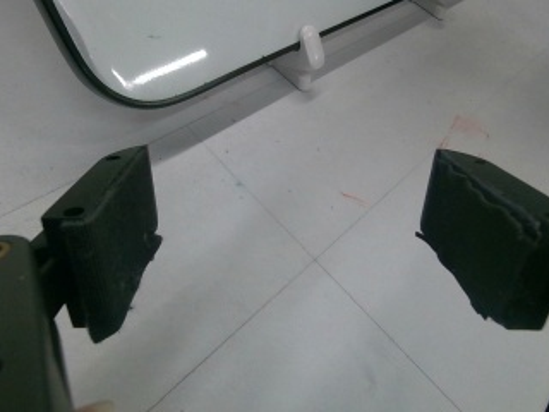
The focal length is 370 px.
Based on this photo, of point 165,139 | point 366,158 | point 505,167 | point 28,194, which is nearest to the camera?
point 28,194

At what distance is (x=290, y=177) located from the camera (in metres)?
0.18

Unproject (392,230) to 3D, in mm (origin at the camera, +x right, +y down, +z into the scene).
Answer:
(57, 12, 183)

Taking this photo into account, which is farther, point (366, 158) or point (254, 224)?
point (366, 158)

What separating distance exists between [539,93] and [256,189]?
252mm

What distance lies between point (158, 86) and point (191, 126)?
0.04 meters

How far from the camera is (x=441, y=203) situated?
96mm

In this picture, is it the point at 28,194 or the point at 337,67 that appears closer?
the point at 28,194

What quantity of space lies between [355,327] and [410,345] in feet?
0.08

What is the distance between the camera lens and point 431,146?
0.22m

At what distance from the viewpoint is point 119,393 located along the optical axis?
0.12 m

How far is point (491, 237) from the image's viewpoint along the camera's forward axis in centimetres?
8.1

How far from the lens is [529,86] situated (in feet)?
0.95

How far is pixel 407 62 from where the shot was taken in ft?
0.87

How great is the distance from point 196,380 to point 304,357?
0.133ft

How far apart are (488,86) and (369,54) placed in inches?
3.69

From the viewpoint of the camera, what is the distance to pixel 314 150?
19.9 centimetres

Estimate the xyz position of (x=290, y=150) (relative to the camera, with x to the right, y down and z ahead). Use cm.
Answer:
(0.8, -2.9, 19.4)

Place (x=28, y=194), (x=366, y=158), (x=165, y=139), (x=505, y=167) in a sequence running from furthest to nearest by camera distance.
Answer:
(x=505, y=167) → (x=366, y=158) → (x=165, y=139) → (x=28, y=194)

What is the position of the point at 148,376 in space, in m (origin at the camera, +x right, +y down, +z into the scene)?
(-0.043, 0.058, 0.124)

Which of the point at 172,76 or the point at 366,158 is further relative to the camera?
the point at 366,158

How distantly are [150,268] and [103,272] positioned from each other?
7.1 cm

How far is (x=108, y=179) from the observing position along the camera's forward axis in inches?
3.31
